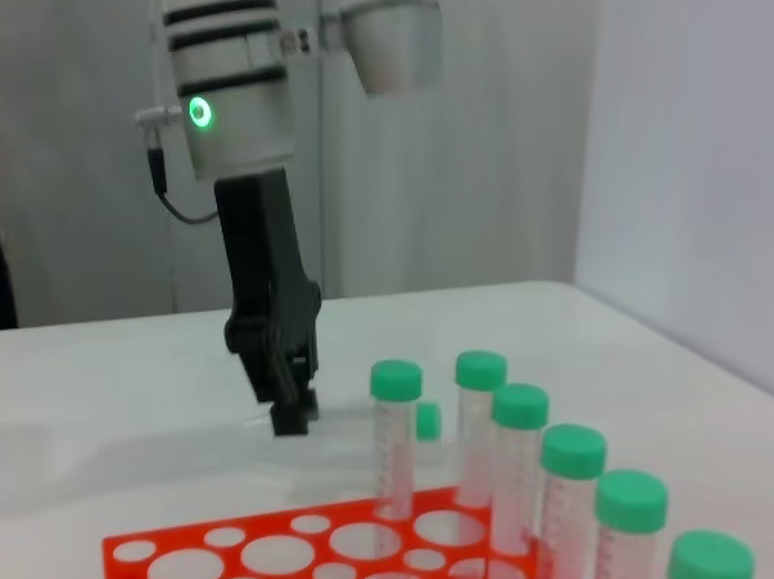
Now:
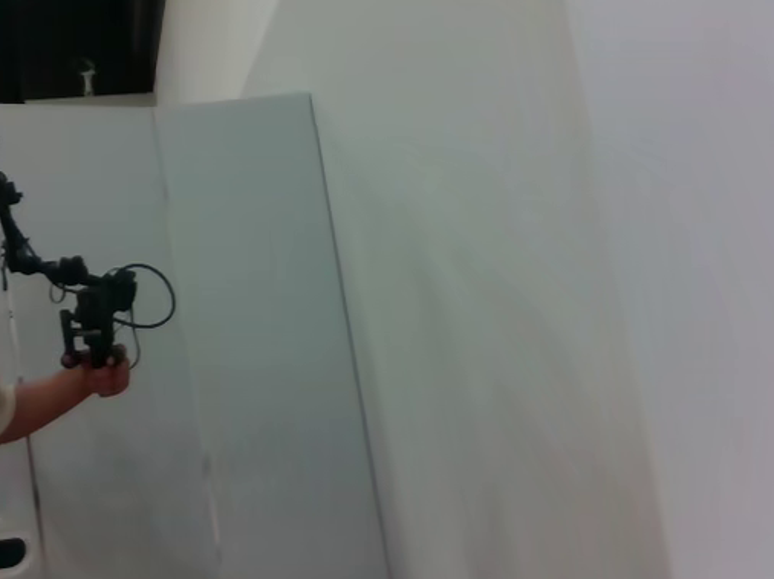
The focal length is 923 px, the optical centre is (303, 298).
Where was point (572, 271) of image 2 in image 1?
out of view
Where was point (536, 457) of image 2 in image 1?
[482, 43]
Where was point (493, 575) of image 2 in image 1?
[418, 156]
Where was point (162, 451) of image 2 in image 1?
[107, 5]
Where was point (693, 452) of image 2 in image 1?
[635, 23]
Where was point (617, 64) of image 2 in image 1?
out of view
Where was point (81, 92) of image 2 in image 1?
out of view
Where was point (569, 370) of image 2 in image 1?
out of view
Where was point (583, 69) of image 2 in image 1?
out of view
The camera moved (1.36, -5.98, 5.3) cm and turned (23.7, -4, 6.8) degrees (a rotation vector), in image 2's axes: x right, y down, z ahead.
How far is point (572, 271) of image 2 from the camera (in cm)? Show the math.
Match in image 1: out of view, so can't triangulate
Depth ≈ 110.7 cm
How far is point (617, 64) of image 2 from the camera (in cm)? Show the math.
Match in image 1: out of view, so can't triangulate
Depth ≈ 78.7 cm
